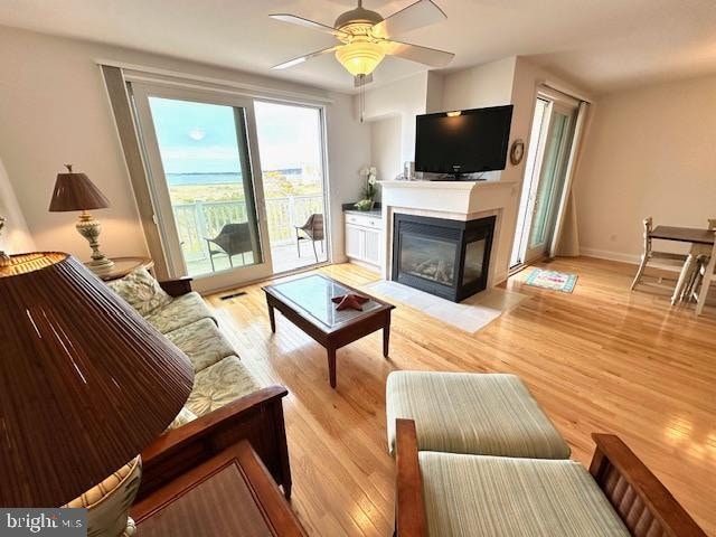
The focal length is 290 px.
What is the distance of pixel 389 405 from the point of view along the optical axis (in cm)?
122

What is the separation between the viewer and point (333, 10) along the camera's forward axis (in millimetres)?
1832

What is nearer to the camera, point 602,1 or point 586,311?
point 602,1

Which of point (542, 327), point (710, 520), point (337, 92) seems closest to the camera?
point (710, 520)

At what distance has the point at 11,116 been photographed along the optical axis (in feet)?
6.83

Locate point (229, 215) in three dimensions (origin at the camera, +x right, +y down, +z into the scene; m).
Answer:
(-1.49, -0.62, 3.34)

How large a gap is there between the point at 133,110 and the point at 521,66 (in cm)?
356

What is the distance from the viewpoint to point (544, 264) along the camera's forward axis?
13.9ft

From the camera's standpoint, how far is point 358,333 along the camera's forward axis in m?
1.92

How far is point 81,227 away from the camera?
7.17 feet

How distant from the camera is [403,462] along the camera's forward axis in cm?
81

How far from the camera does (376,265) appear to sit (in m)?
4.07

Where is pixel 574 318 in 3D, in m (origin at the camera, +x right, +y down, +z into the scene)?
(2.06, 0.47, 2.74)

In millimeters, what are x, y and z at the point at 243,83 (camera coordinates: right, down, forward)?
(-1197, -1932, 3004)

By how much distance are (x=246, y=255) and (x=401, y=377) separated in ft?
9.32

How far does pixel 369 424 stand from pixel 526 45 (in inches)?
125

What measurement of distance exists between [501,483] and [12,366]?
1.13 m

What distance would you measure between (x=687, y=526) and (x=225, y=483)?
107 centimetres

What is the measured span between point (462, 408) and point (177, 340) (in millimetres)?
1530

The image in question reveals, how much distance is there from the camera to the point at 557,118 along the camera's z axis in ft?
12.6

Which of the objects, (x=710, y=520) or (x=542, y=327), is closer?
(x=710, y=520)

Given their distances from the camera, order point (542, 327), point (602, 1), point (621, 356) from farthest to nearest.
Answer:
1. point (542, 327)
2. point (621, 356)
3. point (602, 1)

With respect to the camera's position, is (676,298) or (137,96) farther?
(676,298)
